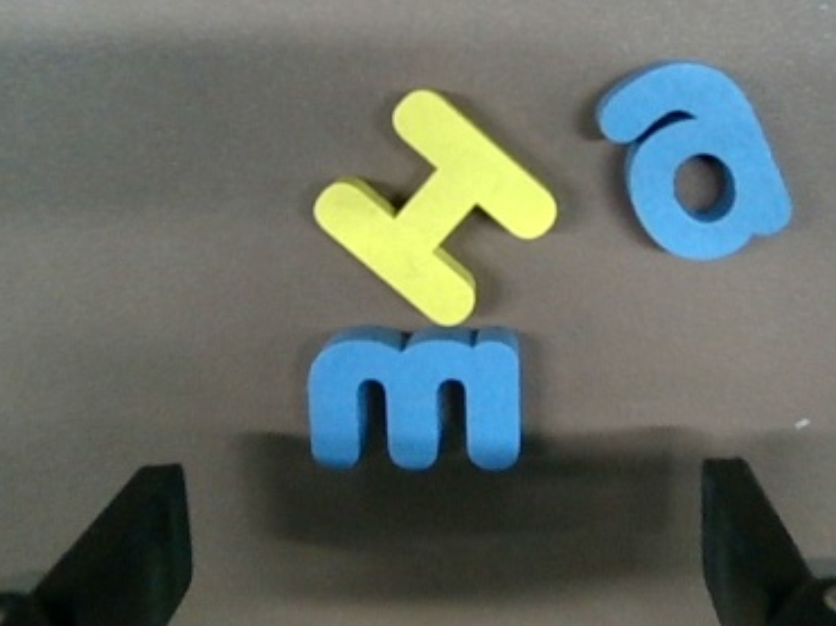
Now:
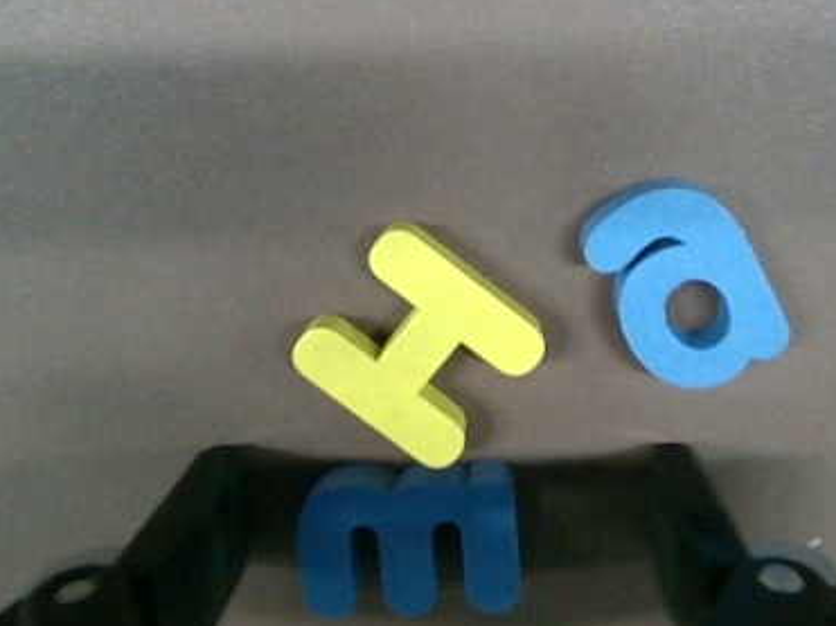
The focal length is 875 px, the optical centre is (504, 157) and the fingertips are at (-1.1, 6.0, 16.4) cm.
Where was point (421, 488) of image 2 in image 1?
[430, 347]
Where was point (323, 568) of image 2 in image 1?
[331, 418]
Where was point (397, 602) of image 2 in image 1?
[400, 456]
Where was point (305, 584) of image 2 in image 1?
[313, 435]
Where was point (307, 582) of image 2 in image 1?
[315, 432]
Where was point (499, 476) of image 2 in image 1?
[504, 339]
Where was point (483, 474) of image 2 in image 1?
[489, 337]
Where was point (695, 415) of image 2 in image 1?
[696, 292]
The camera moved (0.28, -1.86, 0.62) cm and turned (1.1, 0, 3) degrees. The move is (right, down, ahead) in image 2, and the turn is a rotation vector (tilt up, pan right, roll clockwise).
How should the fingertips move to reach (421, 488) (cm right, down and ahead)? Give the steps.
Same point in image 1: (430, 347)
Lens distortion: small
Corrected for the turn = (430, 347) rotated by (-1.1, 0, -3) degrees = (440, 368)
Shift in y = 368 - 488 = -120 px
Pixels from centre = 368 - 157 = 211 px
Depth = (focal length * move down - pixels from centre * move ahead) / shift = (875 * (-1.86) - 211 * 0.62) / (-120) = (-1627.5 - 130.82) / (-120) = -1758.32 / (-120) = 14.7 cm
Right of the camera = (x - centre x) * depth / focal length = (421 - 504) * 14.7 / 875 = -1.4 cm
Down from the camera = (y - centre y) * depth / focal length = (488 - 157) * 14.7 / 875 = 5.6 cm
From the fingertips = (right, down, depth) - fingertips = (-1.4, 5.6, 14.7) - (-1.1, 6.0, 16.4) = (-0.3, -0.4, -1.7) cm
Is that point where the fingertips would close? yes
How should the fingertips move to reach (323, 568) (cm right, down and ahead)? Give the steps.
Same point in image 1: (331, 418)
Lens distortion: small
Corrected for the turn = (331, 418) rotated by (-1.1, 0, -3) degrees = (344, 445)
Shift in y = 445 - 568 = -123 px
Pixels from centre = 445 - 157 = 288 px
Depth = (focal length * move down - pixels from centre * move ahead) / shift = (875 * (-1.86) - 288 * 0.62) / (-123) = (-1627.5 - 178.56) / (-123) = -1806.06 / (-123) = 14.7 cm
Right of the camera = (x - centre x) * depth / focal length = (323 - 504) * 14.7 / 875 = -3.0 cm
Down from the camera = (y - centre y) * depth / focal length = (568 - 157) * 14.7 / 875 = 6.9 cm
From the fingertips = (right, down, depth) - fingertips = (-3.0, 6.9, 14.7) - (-1.1, 6.0, 16.4) = (-1.9, 0.9, -1.7) cm
Is that point where the fingertips would close? maybe
